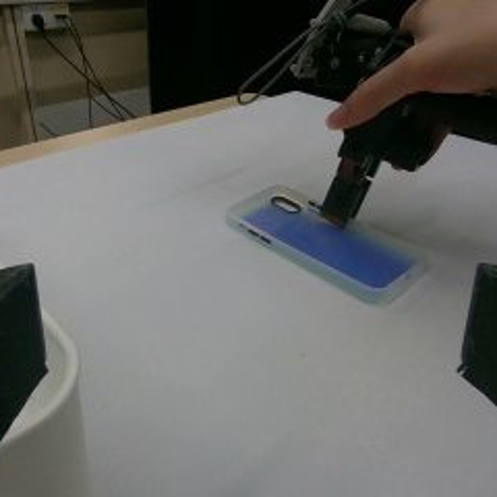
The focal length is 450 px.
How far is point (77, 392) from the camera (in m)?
0.121
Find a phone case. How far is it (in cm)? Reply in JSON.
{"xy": [365, 261], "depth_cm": 33.5}
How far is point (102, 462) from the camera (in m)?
0.194
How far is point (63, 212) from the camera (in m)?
0.380
